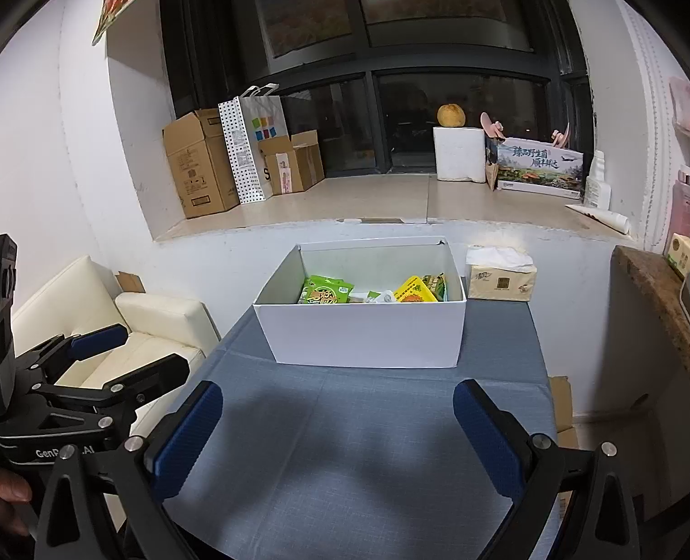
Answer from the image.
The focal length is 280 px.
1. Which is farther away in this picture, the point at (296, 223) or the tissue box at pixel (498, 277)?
point at (296, 223)
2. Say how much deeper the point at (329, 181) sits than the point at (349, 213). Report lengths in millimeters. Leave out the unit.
391
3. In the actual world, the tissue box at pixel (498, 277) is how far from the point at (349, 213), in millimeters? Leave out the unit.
356
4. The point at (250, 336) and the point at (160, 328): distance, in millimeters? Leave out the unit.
726
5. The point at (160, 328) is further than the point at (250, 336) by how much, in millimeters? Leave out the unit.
445
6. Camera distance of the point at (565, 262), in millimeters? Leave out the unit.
477
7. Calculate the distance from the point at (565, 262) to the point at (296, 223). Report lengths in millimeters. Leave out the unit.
630
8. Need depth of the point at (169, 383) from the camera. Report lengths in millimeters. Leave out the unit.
121
